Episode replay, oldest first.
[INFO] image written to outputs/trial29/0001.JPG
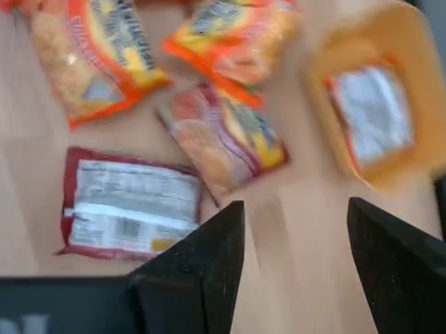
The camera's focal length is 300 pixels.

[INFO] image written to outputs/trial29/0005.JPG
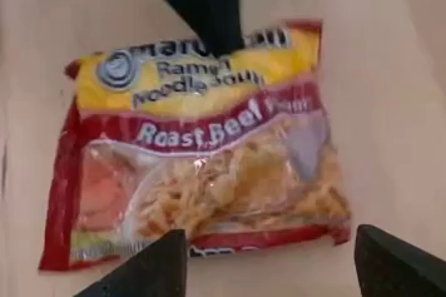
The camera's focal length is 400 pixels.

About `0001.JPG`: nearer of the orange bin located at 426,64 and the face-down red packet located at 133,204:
The face-down red packet
